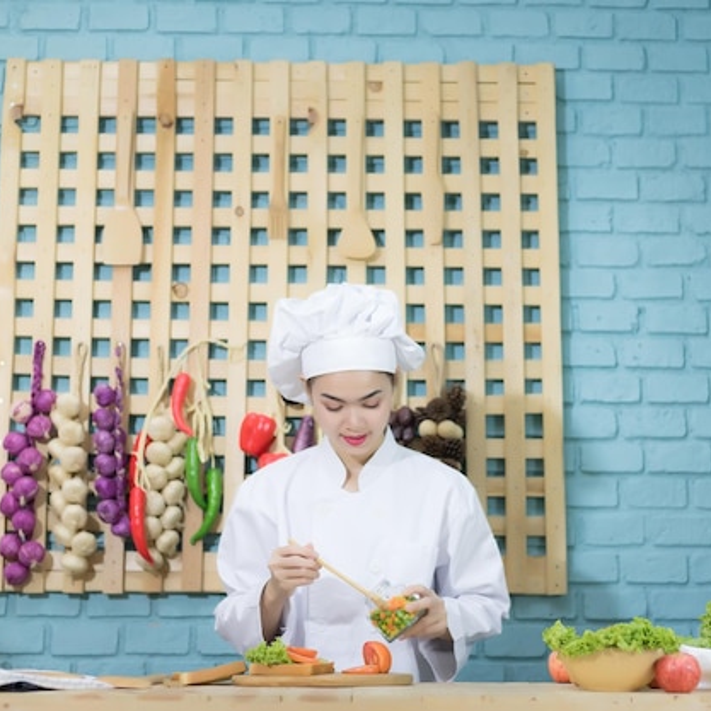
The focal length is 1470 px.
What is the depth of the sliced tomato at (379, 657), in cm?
254.7
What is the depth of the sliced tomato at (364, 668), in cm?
249.6
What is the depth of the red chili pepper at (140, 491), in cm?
368.9
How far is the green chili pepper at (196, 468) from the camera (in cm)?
373.0
